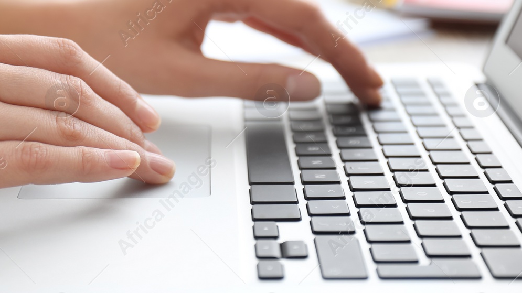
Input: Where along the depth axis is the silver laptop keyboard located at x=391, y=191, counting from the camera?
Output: 43.6 centimetres
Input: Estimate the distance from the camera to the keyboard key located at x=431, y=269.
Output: 38.1 centimetres
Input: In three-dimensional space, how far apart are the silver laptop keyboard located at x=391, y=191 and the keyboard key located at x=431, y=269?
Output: 5.8 centimetres
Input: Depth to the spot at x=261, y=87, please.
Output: 54.5 centimetres
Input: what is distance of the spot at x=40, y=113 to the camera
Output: 43.9 centimetres
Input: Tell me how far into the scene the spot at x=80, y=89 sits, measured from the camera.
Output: 45.3 centimetres
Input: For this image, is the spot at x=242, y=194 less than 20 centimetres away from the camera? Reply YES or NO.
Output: NO
